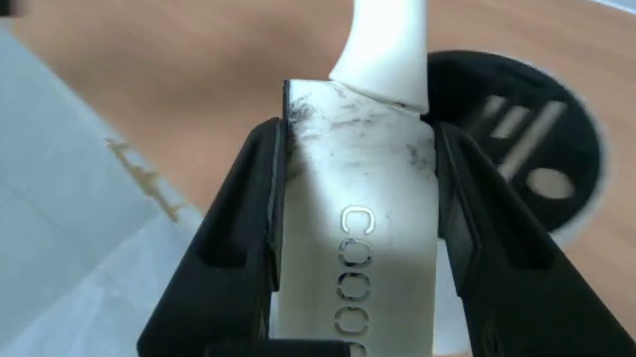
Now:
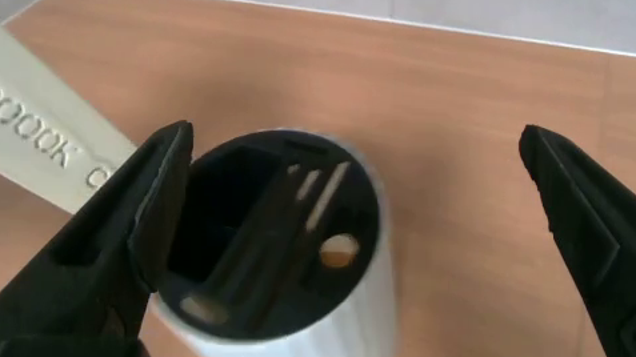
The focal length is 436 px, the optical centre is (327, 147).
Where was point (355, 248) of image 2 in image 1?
[569, 187]
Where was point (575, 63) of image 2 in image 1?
out of view
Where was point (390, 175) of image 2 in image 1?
hidden
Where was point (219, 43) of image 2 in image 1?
out of view
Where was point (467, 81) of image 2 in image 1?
out of view
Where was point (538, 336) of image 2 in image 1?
out of view
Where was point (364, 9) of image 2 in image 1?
out of view
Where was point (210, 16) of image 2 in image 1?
out of view
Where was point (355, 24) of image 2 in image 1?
out of view
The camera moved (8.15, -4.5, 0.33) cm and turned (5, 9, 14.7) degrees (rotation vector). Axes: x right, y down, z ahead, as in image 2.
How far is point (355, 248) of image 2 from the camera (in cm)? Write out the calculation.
Same point in image 1: (569, 187)
Lens distortion: small
Corrected for the turn = (569, 187) rotated by (-5, -9, -14.7) degrees = (494, 171)
Disparity in x = 494 - 355 = 139 px
Pixels from centre = 494 - 327 = 167 px
Depth = (focal length · move right - pixels from centre · move ahead) / disparity = (436 · 8.15 - 167 · 0.33) / 139 = (3553.4 - 55.11) / 139 = 3498.29 / 139 = 25.2 cm
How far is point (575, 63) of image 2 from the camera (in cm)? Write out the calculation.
Same point in image 1: out of view, so can't triangulate
Depth by eye ≈ 60.0 cm
